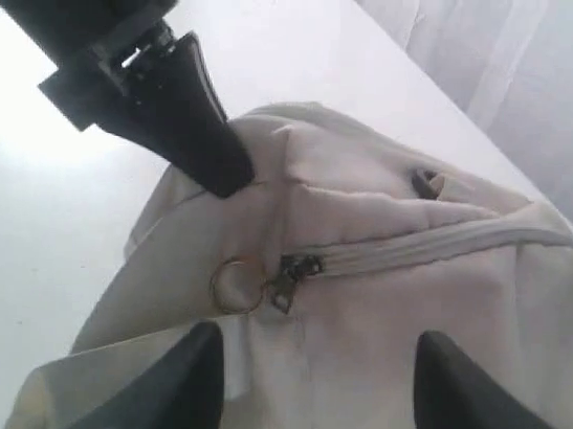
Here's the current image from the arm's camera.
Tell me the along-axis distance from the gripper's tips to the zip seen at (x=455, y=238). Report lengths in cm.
Around 13.1 centimeters to go.
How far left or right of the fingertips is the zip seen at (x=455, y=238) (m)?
Just about 0.066 meters right.
